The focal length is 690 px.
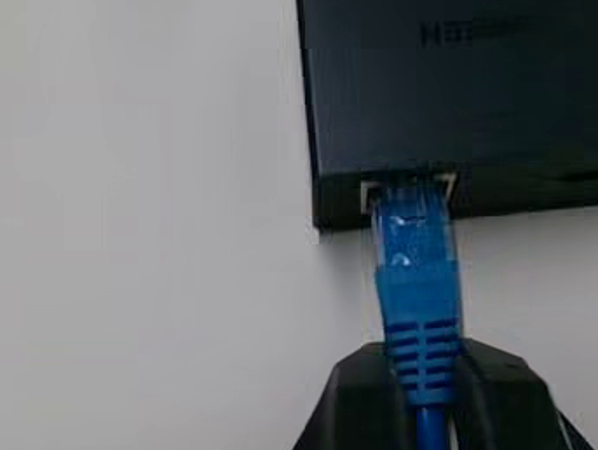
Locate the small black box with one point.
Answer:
(489, 56)

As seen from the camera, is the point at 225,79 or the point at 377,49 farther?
the point at 225,79

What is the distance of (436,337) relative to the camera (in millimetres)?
90

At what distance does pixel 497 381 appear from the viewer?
0.075m

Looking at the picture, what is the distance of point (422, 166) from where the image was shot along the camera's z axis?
97 mm

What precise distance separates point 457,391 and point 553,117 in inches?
1.62

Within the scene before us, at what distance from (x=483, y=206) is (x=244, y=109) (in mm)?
46

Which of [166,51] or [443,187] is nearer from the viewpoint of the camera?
[443,187]

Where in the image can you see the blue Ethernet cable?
[417,272]

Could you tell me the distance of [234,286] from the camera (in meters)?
0.113

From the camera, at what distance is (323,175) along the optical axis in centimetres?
10.0

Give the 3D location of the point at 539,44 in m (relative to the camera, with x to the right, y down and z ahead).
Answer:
(0.034, -0.025, 0.097)

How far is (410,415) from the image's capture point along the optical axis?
3.45 inches

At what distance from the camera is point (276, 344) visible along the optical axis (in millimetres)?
110

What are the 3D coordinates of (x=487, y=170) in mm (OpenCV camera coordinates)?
(27, -8, 97)

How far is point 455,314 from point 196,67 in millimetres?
70

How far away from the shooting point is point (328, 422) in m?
0.072

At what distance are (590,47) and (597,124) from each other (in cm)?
1.1

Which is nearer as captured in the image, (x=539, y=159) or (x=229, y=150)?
(x=539, y=159)
